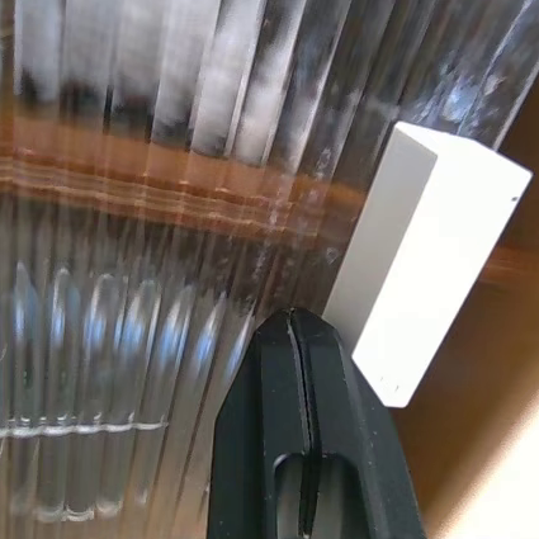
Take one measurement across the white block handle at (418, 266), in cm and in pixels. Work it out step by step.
True span ≈ 2.3 cm
Opposite edges: (354, 232), (468, 293)
Span in pixels = √((468 − 354)² + (293 − 232)²) = 129 px
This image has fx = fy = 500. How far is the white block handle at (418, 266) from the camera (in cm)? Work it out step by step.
Depth = focal length × true span ÷ span in pixels = 500 × 2.3 ÷ 129 = 8.9 cm
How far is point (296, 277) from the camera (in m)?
0.11
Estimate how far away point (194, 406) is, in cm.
12.9
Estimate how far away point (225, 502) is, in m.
0.06
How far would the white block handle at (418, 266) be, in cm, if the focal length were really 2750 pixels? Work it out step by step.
Depth = focal length × true span ÷ span in pixels = 2750 × 2.3 ÷ 129 = 49.0 cm
